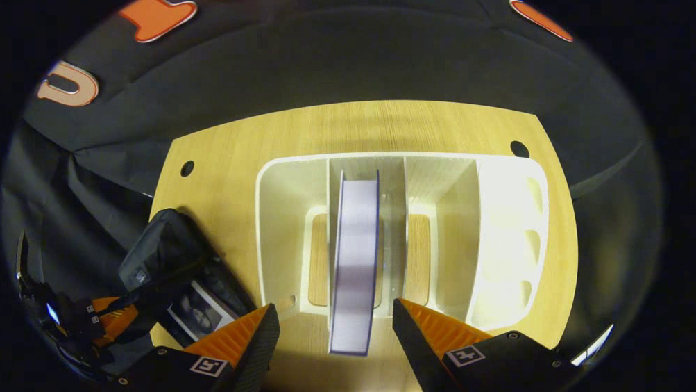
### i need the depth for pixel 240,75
319 mm or so.

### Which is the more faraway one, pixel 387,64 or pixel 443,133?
Pixel 443,133 lies farther out.

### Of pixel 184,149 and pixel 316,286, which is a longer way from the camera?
My answer is pixel 184,149.

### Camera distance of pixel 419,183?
Pixel 419,183 sits about 289 mm away.

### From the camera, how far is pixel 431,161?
Approximately 227 mm.

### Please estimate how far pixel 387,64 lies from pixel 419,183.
Approximately 244 mm.

